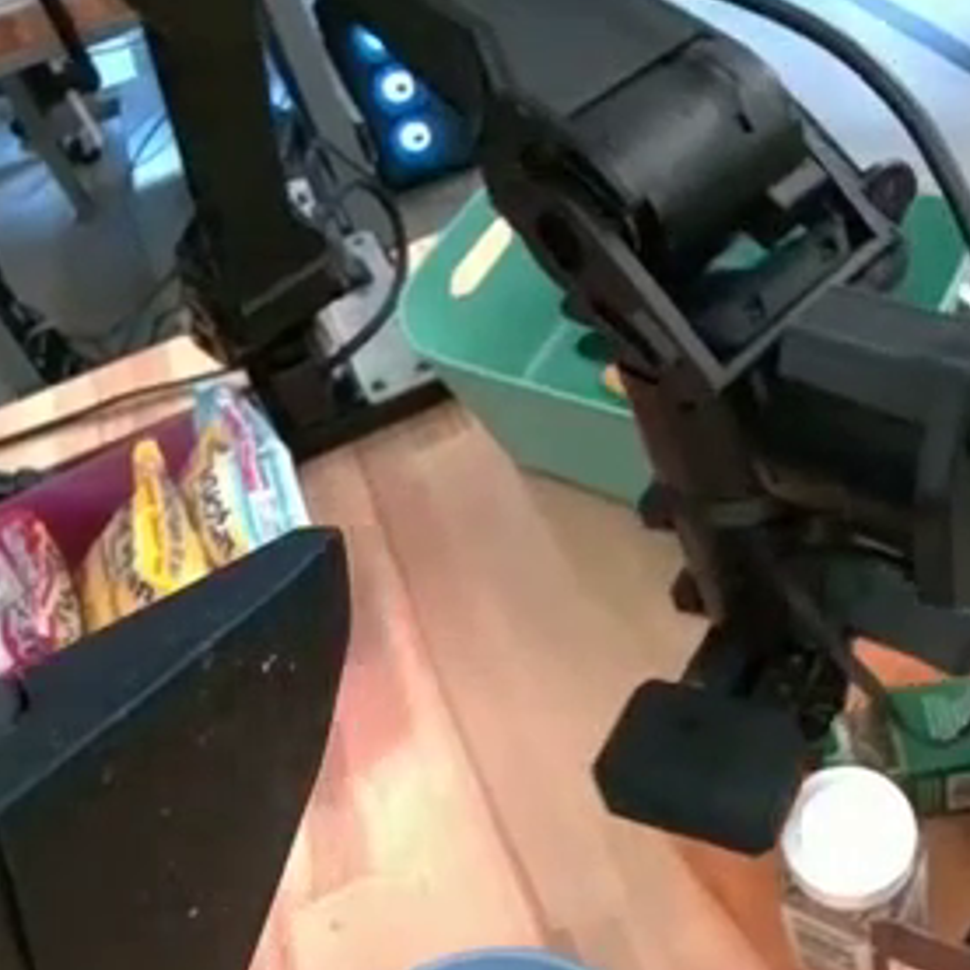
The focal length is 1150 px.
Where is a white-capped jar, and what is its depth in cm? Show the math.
Pixel: (852, 852)
Opposite edges: (786, 885), (922, 885)
Span in the image = 922 - 786 = 136 px
Real span ≈ 4.5 cm
Depth = focal length × real span / span in the image = 1150 × 4.5 / 136 = 38.1 cm
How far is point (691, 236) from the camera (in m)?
0.29
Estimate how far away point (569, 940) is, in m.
0.48
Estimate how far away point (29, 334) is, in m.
1.80
